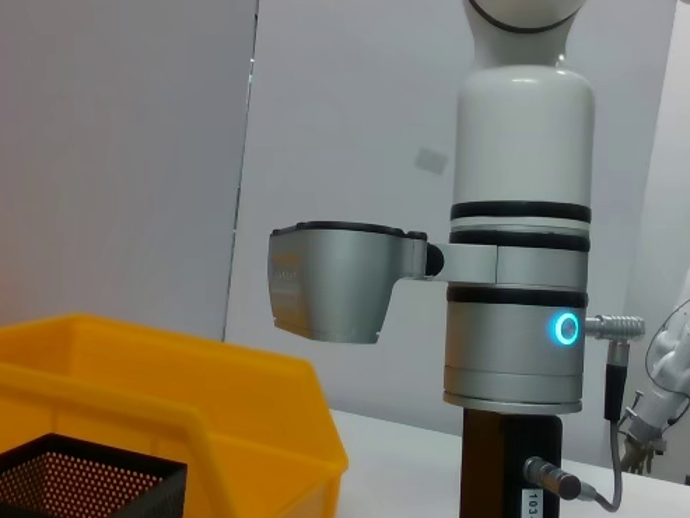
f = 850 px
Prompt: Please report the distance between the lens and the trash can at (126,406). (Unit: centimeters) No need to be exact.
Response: 43cm

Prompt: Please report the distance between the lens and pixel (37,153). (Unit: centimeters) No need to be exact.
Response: 58cm

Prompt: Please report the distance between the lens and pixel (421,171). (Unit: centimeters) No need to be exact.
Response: 83cm

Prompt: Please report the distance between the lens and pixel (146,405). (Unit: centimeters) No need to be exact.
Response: 42cm

